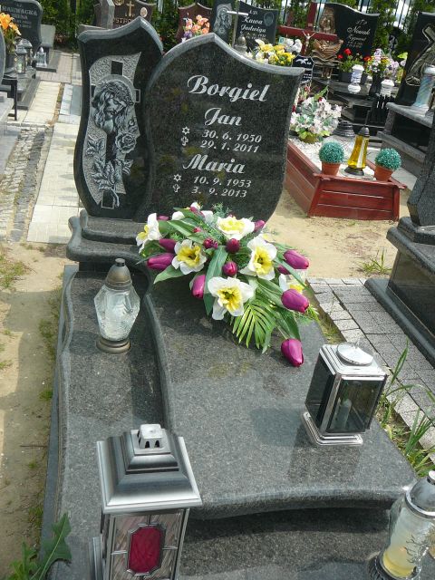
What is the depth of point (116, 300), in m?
1.849
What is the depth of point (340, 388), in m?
1.523
